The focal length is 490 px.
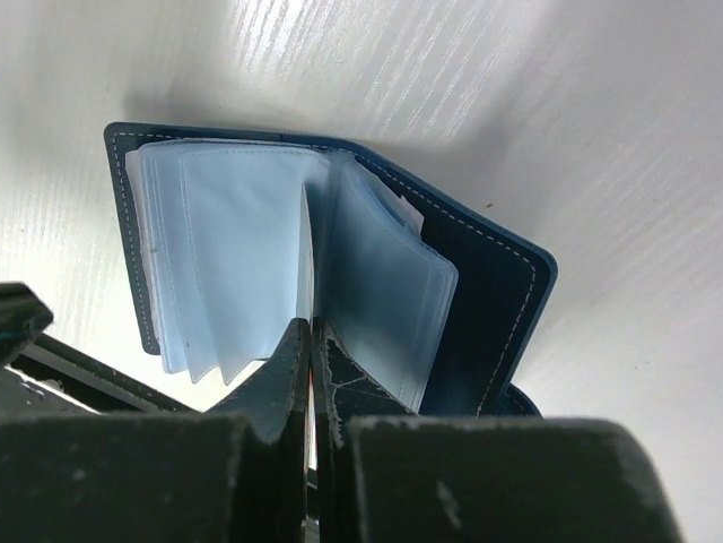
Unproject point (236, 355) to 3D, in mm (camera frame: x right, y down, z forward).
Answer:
(-53, 36, 202)

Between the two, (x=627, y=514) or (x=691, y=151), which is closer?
(x=627, y=514)

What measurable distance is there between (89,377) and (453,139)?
224 mm

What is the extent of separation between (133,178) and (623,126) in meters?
0.152

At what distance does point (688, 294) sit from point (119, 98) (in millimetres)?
205

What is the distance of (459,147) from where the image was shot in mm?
156

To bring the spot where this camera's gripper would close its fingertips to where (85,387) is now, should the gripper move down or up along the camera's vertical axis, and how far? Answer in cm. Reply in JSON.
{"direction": "down", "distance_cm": 4.7}

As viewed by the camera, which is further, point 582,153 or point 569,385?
point 569,385

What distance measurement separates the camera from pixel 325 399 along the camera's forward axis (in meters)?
0.084

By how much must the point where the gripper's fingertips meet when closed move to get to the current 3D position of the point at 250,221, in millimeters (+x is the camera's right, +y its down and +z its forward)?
(-24, -35, 21)

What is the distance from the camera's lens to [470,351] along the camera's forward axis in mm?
135

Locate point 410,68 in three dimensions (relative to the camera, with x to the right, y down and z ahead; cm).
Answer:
(1.4, -6.0, 14.6)

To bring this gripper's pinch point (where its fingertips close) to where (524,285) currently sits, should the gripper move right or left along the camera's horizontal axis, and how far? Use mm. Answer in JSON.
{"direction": "right", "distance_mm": 54}

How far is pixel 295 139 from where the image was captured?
0.161m

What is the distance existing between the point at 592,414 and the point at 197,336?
163 millimetres

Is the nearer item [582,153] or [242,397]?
[242,397]

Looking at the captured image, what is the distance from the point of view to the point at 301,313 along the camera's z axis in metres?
0.183

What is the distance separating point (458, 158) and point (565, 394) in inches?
4.29

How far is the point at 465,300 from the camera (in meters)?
0.133

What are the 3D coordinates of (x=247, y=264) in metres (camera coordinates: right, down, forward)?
(-0.043, -0.003, 0.179)

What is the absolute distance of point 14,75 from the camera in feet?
0.537

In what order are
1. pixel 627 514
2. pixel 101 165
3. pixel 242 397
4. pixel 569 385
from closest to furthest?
pixel 627 514 → pixel 242 397 → pixel 101 165 → pixel 569 385

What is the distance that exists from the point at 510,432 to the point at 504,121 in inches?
5.21

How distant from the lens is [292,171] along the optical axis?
16.2 centimetres

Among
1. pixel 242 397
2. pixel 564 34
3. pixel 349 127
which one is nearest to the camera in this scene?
pixel 242 397

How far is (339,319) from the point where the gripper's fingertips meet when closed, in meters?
0.018

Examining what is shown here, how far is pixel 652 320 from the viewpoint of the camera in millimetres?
179
